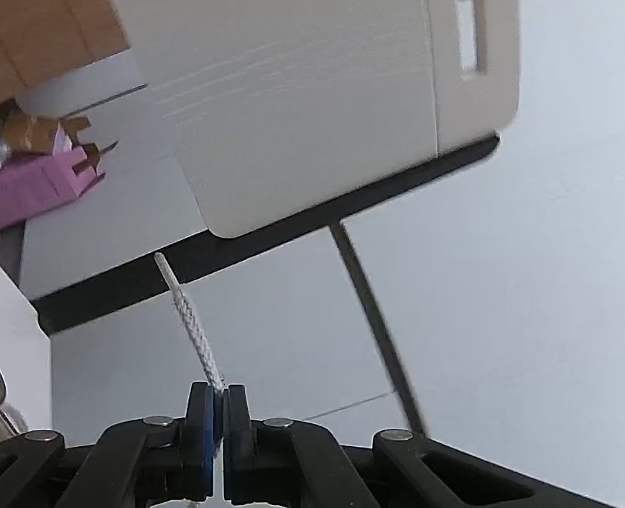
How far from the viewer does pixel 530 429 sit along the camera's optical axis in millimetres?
706

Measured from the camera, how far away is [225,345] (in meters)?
0.855

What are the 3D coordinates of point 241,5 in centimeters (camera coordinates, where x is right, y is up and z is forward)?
(-4.5, 17.6, 35.0)

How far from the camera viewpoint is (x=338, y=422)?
749 mm

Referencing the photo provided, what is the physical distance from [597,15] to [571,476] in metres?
1.361

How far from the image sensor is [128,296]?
47.7 cm

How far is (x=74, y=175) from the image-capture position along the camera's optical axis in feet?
3.595

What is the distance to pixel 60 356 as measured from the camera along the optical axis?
885 mm

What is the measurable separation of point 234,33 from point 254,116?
73 mm

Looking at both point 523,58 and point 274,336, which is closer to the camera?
point 274,336

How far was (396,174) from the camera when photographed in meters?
0.513

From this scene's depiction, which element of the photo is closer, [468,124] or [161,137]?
[468,124]

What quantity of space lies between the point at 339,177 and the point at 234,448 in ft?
1.330

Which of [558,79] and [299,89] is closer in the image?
[299,89]

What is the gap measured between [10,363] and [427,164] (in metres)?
0.419

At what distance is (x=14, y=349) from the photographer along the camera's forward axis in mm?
388

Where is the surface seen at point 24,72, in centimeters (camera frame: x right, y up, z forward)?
(-52.2, 34.7, 85.5)

